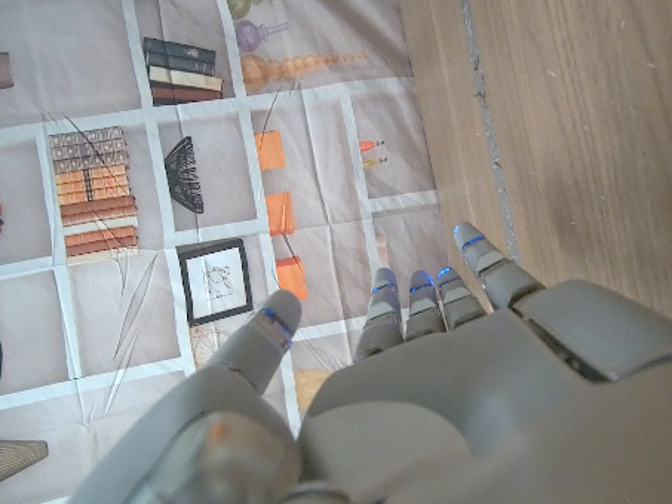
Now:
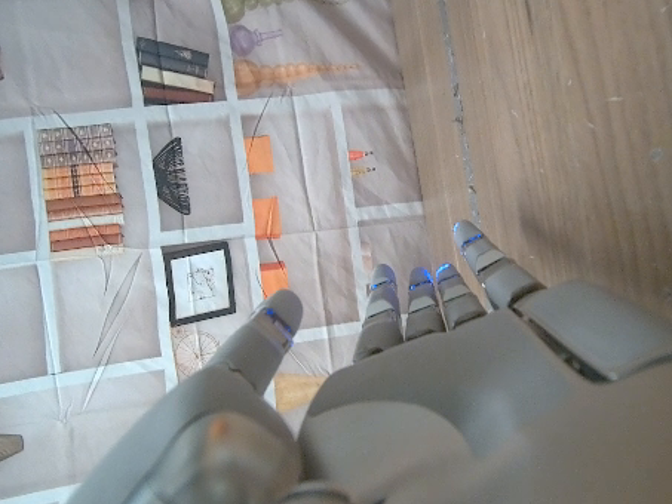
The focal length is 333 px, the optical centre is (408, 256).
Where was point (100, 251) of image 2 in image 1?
[115, 253]
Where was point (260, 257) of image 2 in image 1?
[275, 253]
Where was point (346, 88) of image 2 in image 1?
[354, 78]
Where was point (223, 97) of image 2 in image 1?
[231, 93]
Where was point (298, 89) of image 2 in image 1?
[307, 82]
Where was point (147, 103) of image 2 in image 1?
[156, 103]
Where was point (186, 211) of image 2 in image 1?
[199, 210]
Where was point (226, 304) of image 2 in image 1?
[243, 302]
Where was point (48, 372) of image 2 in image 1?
[69, 377]
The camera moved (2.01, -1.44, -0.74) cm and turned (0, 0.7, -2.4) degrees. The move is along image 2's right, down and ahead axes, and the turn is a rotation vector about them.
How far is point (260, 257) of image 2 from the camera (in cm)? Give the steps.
In image 1: (275, 253)
Lens distortion: small
Corrected for the turn = (275, 253) rotated by (0, -0.7, 2.4) degrees = (271, 247)
Disparity in x = 271 - 260 = 11 px
Pixels from centre = 271 - 408 = -137 px
Depth = (focal length * move right - pixels from centre * move ahead) / disparity = (333 * 2.01 - (-137) * (-0.74)) / 11 = (669.33 - 101.38) / 11 = 567.95 / 11 = 51.6 cm
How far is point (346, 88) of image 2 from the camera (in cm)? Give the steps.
In image 1: (354, 78)
Lens distortion: small, but non-square pixels can throw off triangulation
Estimated depth ~ 53.8 cm
